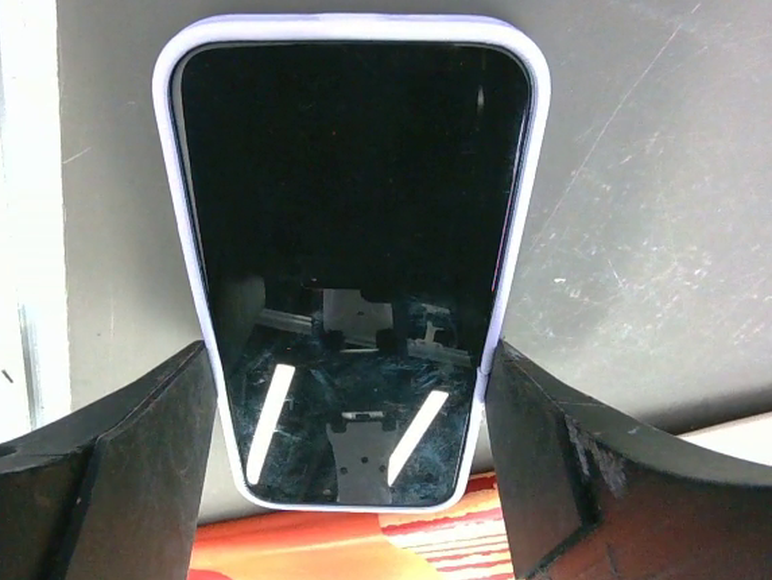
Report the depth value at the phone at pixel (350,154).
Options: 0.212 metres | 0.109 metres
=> 0.109 metres
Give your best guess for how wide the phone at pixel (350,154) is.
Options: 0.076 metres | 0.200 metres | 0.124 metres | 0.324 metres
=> 0.076 metres
